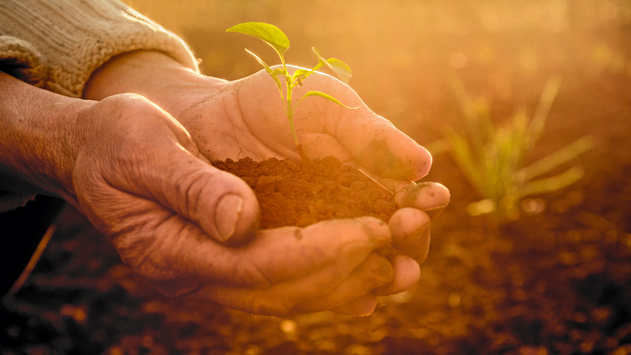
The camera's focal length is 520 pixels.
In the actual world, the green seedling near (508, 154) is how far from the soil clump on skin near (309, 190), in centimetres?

Best guess: 30.7 cm.

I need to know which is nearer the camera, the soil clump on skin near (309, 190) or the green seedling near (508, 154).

I'd say the soil clump on skin.

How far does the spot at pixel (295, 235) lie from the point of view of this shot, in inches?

The spot at pixel (295, 235) sits about 8.3 in away.

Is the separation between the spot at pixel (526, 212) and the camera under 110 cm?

Yep.

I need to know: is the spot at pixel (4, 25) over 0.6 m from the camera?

Nope.

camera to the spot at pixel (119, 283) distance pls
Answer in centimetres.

46.8 cm, roughly.

